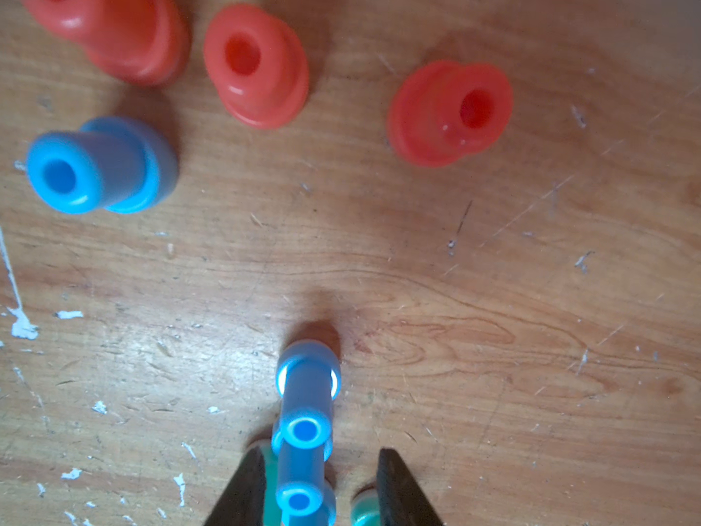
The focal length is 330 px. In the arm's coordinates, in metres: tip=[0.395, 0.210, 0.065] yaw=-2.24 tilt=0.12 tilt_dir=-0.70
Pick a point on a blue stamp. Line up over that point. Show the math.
Blue stamp: at (305, 484)
Going straight down, the gripper lands at: (325, 430)
Error right in the picture: about -0.007 m
Error up in the picture: about -0.022 m
Picture right, in the arm's axes = (cos(yaw), sin(yaw)) = (cos(-2.24), sin(-2.24)) = (-0.620, -0.784)
Picture up, in the arm's axes = (-sin(yaw), cos(yaw)) = (0.784, -0.620)
Move = error right * picture right + error up * picture up = -0.007 * (-0.620, -0.784) + (-0.022) * (0.784, -0.620) = (-0.013, 0.019) m
Target = tip + move = (0.395, 0.210) + (-0.013, 0.019) = (0.382, 0.229) m
Length of the move = sqrt((-0.013)^2 + 0.019^2) = 0.023 m
Lined up before moving (within 0.02 m)? 0.023 >= 0.02, so no
